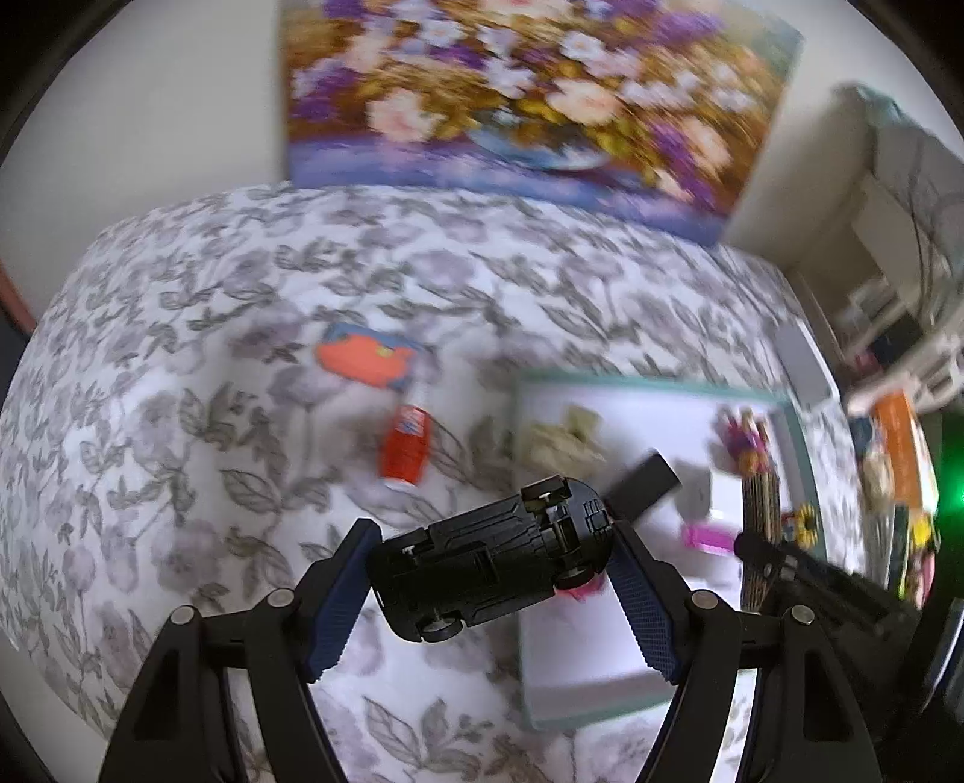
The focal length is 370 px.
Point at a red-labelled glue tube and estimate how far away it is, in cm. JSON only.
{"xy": [410, 436], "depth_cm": 23.2}
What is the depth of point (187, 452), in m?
0.219
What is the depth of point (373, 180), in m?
0.372
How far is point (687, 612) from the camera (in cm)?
6.5
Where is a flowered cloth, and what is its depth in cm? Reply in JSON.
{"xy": [182, 452], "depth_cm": 21.8}
